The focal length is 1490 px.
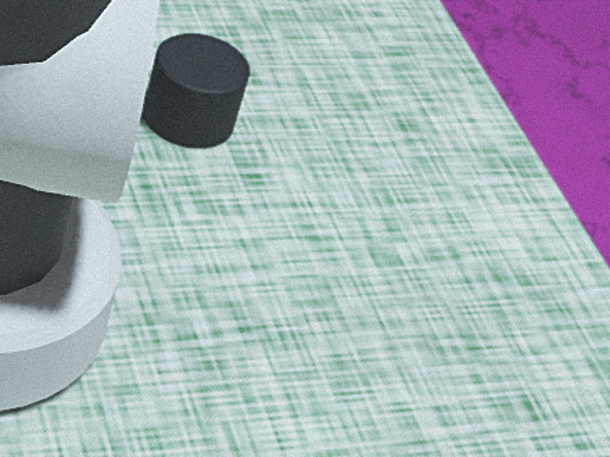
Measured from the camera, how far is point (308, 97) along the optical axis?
617mm

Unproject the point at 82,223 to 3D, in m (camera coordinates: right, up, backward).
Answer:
(-0.071, 0.002, -0.477)

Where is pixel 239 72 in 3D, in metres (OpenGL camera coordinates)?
(-0.025, 0.059, -0.568)

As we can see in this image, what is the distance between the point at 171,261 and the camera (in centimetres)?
52.6

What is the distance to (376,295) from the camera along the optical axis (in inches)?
21.27

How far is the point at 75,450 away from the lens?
17.87 inches

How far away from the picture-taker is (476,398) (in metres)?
0.516

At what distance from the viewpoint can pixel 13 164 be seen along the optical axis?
1.311 ft

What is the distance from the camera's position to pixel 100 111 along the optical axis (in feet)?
1.277

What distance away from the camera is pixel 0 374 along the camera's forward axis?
17.34 inches

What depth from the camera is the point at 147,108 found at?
574 millimetres
